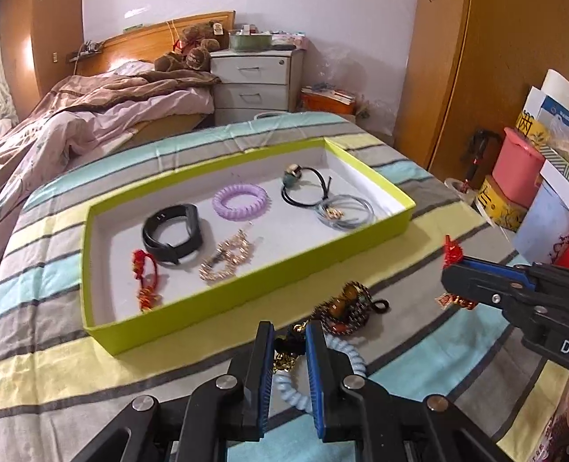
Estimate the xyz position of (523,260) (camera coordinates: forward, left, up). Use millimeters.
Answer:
(228, -279, -26)

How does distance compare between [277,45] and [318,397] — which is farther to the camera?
[277,45]

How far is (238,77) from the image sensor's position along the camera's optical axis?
3.773 ft

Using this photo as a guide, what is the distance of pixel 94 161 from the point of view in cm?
35.2

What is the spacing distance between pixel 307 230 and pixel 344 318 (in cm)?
9.4

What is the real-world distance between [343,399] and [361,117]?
69.08 inches

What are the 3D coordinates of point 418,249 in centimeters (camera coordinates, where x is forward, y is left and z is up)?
(23.3, -12.5, -1.6)

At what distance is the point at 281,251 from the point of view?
22.2cm

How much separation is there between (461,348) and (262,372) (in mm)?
160

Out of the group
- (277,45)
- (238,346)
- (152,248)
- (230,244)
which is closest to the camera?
(238,346)

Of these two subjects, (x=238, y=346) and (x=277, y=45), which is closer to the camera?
(x=238, y=346)

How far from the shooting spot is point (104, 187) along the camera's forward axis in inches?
11.90

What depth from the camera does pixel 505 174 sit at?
2.292 ft

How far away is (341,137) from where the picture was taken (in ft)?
1.348

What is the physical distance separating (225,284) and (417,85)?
1.361 m

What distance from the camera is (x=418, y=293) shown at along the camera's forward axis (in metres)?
0.195

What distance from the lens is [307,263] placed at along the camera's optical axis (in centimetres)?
19.1

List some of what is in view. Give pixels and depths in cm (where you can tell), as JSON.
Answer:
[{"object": "black band", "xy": [172, 234]}, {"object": "brown bead bracelet", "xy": [350, 310]}, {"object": "pink quilt", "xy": [72, 134], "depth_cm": 57.7}, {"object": "purple coil tie", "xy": [240, 201]}, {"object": "gold chain", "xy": [225, 259]}, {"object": "red cord bracelet", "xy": [144, 276]}]
